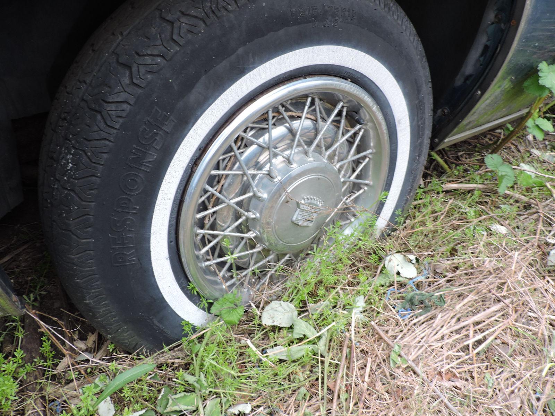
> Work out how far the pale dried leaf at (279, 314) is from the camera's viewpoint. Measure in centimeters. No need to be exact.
The camera is 90 cm from the pale dried leaf at (279, 314).
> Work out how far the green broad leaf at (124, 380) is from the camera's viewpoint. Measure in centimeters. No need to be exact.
The camera is 79 cm from the green broad leaf at (124, 380).
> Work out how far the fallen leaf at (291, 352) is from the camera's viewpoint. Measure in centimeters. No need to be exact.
The camera is 85 cm from the fallen leaf at (291, 352).
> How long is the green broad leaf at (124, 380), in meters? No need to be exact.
Maybe 0.10 m.
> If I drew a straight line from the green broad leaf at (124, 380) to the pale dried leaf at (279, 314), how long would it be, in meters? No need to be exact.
About 0.24 m, straight-line.
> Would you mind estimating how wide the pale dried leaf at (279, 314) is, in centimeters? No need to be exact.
Close to 4 cm.
